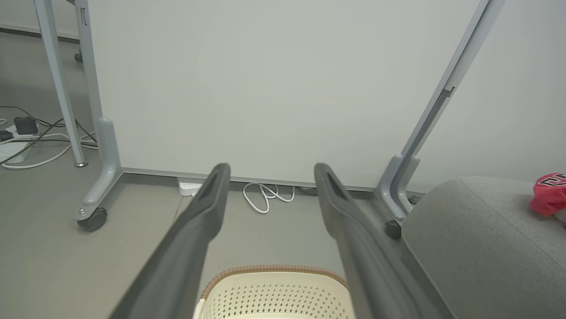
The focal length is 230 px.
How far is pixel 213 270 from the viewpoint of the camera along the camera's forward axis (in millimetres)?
565

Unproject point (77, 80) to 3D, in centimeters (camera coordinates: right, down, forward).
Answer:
(-127.3, -48.8, 131.1)

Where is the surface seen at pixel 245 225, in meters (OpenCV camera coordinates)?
(-0.117, 0.207, 0.710)

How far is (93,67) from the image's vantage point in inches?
20.99

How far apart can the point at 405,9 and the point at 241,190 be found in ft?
2.44

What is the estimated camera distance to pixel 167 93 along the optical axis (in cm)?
59.3

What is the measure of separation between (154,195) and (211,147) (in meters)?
0.26

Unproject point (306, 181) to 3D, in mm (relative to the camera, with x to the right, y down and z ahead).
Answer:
(88, 79, 832)

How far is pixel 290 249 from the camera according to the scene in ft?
2.21

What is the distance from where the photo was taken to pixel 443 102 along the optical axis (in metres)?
0.73

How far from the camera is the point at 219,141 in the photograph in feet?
2.28

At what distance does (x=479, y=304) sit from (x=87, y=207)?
91.1 cm

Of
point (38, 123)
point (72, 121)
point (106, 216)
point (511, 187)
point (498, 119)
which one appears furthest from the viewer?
point (38, 123)

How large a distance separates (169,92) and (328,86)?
17.34 inches

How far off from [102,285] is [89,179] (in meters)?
0.41

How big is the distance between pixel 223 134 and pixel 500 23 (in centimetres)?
86.4

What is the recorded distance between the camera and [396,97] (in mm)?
695

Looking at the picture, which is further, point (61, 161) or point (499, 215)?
point (61, 161)

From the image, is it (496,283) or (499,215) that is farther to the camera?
(499,215)

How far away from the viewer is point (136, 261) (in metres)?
0.54

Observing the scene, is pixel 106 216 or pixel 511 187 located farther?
pixel 106 216

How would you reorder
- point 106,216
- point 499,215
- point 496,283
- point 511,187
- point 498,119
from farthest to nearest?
point 498,119 → point 106,216 → point 511,187 → point 499,215 → point 496,283

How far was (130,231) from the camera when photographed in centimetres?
60.6
